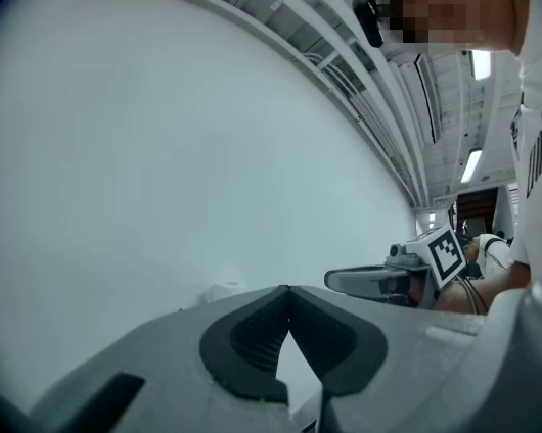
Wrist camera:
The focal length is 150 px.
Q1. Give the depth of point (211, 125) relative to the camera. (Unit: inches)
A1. 19.5 inches

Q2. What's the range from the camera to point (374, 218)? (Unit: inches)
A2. 50.6 inches

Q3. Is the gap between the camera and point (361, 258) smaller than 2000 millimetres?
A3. Yes

